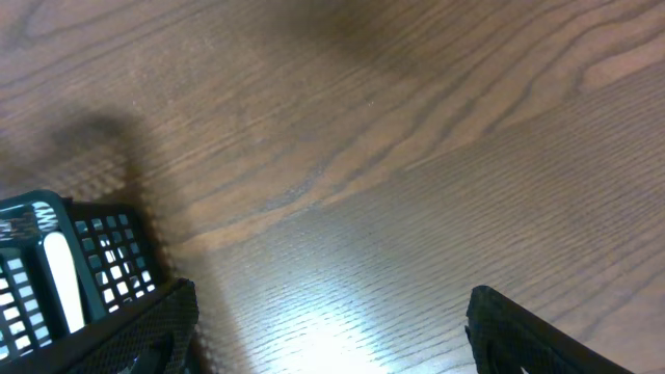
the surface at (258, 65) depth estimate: 279 mm.
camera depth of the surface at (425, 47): 265 mm.
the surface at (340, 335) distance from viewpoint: 281 mm.
